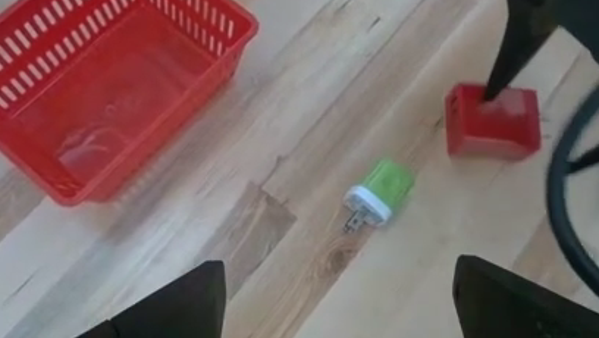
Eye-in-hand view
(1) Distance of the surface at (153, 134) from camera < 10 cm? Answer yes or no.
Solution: No.
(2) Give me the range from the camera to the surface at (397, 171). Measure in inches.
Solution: Approximately 11.8 in.
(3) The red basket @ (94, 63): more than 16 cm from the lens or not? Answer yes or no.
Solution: Yes.
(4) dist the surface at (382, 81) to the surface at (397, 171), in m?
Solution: Approximately 0.085 m.
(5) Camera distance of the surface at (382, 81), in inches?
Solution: Approximately 13.9 in.
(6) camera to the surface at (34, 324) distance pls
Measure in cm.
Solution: Approximately 27.6 cm.
